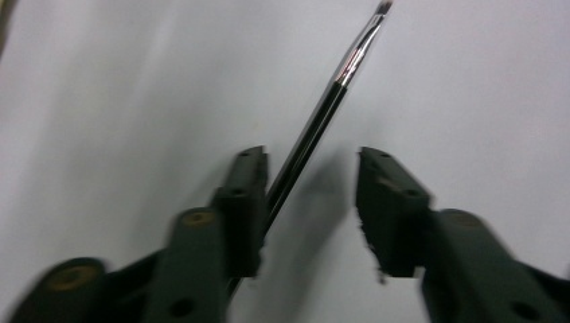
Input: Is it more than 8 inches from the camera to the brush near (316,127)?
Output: No
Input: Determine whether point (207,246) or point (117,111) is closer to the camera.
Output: Point (207,246)
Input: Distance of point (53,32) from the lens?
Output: 4.2 inches
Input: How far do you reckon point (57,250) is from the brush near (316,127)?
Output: 4.5 inches
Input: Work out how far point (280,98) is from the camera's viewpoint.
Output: 4.4 inches
